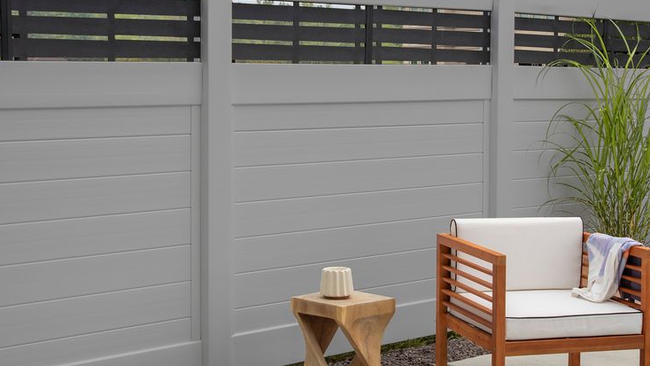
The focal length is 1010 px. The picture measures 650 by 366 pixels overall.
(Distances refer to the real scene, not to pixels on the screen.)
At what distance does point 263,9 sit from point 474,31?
1.39 metres

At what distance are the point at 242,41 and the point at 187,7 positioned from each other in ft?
1.03

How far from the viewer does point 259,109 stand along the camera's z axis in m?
4.45

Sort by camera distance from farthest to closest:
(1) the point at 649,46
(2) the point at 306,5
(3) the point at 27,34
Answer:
(1) the point at 649,46 → (2) the point at 306,5 → (3) the point at 27,34

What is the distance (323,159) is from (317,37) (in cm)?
57

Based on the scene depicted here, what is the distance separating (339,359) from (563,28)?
7.75 feet

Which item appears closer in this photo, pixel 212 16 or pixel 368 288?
pixel 212 16

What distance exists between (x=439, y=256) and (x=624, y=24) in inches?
101

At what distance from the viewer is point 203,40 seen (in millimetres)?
4218

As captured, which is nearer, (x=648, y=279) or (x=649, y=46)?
(x=648, y=279)

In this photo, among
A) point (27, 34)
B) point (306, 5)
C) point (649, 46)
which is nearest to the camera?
point (27, 34)

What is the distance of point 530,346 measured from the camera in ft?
13.2

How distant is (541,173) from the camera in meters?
5.82

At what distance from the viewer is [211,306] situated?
431 cm

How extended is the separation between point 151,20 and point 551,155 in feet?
8.93

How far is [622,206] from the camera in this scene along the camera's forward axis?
573 centimetres

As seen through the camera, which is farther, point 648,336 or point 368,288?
point 368,288

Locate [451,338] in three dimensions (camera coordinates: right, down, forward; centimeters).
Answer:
(68, 84, 545)

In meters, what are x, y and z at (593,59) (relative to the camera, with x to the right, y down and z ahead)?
(1.61, -0.74, 6.07)

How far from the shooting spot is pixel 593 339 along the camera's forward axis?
13.3 ft

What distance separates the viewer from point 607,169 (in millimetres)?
5794

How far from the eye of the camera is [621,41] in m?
6.25

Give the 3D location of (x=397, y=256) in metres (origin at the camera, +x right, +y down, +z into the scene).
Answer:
(0.36, 0.37, 5.11)
